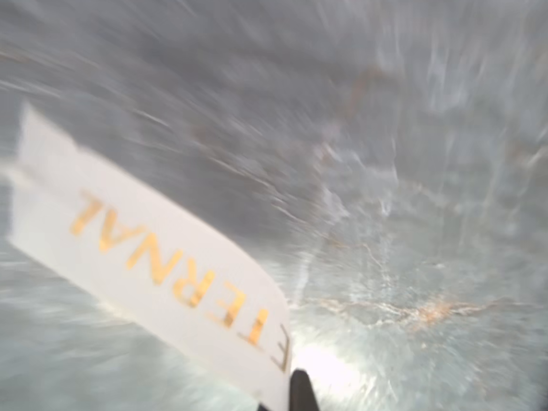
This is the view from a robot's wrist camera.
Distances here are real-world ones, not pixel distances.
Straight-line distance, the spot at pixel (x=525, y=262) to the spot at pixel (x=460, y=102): 7.5 centimetres.
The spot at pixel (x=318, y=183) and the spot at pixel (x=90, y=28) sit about 9.4 centimetres from each other.
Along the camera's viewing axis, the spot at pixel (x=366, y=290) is 13.9 centimetres out.
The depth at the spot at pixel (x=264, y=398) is 8.0 centimetres.
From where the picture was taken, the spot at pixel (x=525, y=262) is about 14.2 centimetres away.
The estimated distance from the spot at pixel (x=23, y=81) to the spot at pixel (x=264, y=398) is 12.3 centimetres.
